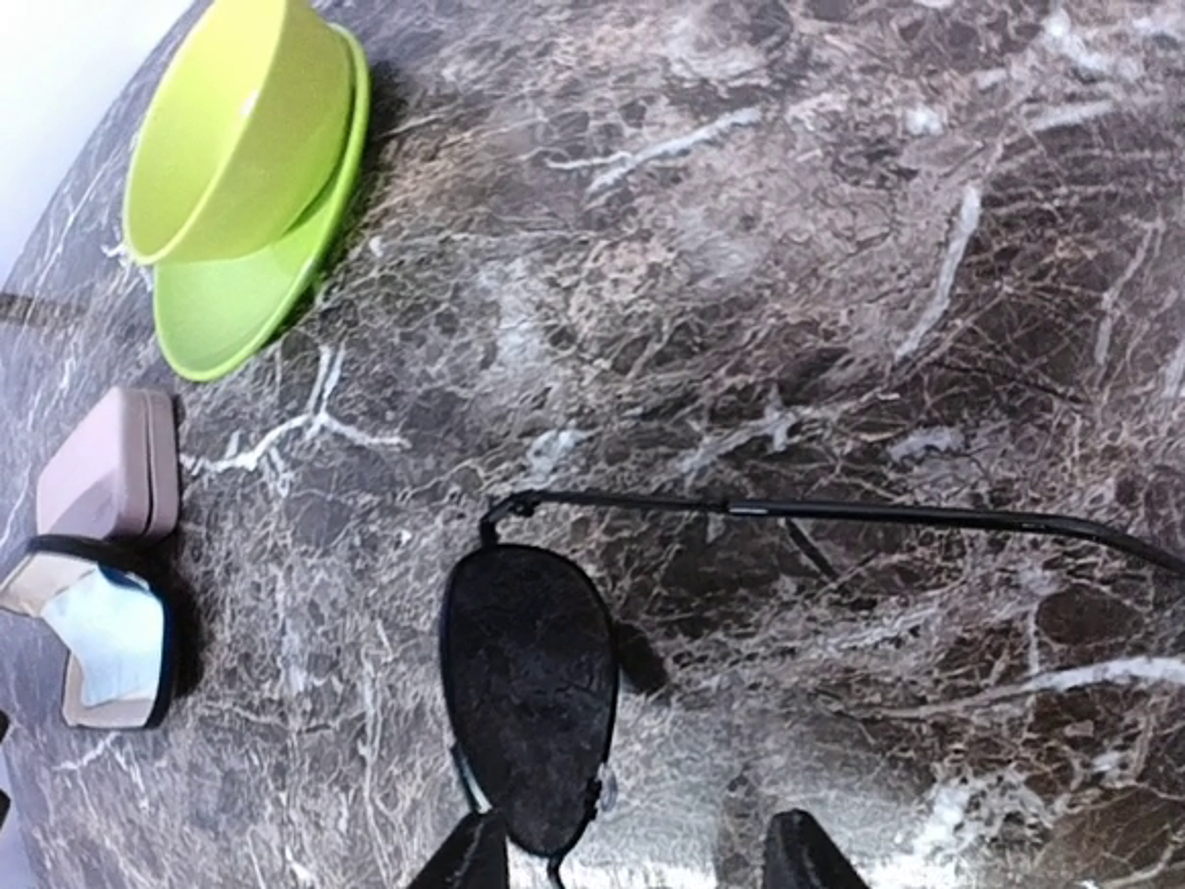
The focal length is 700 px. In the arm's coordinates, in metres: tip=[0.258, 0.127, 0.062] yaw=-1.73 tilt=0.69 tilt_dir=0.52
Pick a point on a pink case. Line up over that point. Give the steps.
Pink case: pixel (107, 488)
Where the gripper would land: (755, 746)
Gap right in the picture: about -0.273 m
Gap up in the picture: about 0.065 m
Picture right, in the arm's axes = (cos(yaw), sin(yaw)) = (cos(-1.73), sin(-1.73)) = (-0.159, -0.987)
Picture up, in the arm's axes = (-sin(yaw), cos(yaw)) = (0.987, -0.159)
Move = gap right * picture right + gap up * picture up = -0.273 * (-0.159, -0.987) + 0.065 * (0.987, -0.159) = (0.108, 0.259) m
Target = tip + move = (0.258, 0.127) + (0.108, 0.259) = (0.366, 0.386) m
Distance to move = sqrt(0.108^2 + 0.259^2) = 0.281 m
Lined up before moving (within 0.02 m)? 0.281 >= 0.02, so no
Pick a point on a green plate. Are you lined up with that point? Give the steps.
Green plate: pixel (219, 310)
Where the gripper would land: (755, 746)
Gap right in the picture: about -0.215 m
Gap up in the picture: about 0.137 m
Picture right, in the arm's axes = (cos(yaw), sin(yaw)) = (cos(-1.73), sin(-1.73)) = (-0.159, -0.987)
Picture up, in the arm's axes = (-sin(yaw), cos(yaw)) = (0.987, -0.159)
Move = gap right * picture right + gap up * picture up = -0.215 * (-0.159, -0.987) + 0.137 * (0.987, -0.159) = (0.169, 0.190) m
Target = tip + move = (0.258, 0.127) + (0.169, 0.190) = (0.427, 0.317) m
Distance to move = sqrt(0.169^2 + 0.190^2) = 0.254 m
Lined up (within 0.02 m)? 0.254 >= 0.02, so no
